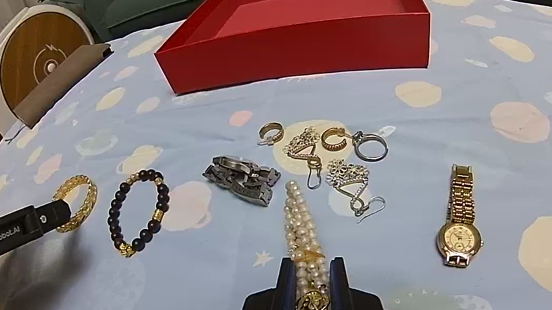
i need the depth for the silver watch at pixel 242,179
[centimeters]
The depth is 19.2 cm.
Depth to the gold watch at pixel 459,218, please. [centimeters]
14.9 cm or so.
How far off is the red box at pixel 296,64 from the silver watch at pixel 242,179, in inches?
~4.6 in
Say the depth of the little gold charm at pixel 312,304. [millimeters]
That's 116 mm.
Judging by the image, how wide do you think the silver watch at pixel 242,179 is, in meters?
Somewhere near 0.022 m.
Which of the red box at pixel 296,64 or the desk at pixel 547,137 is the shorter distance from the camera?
The desk, I think.
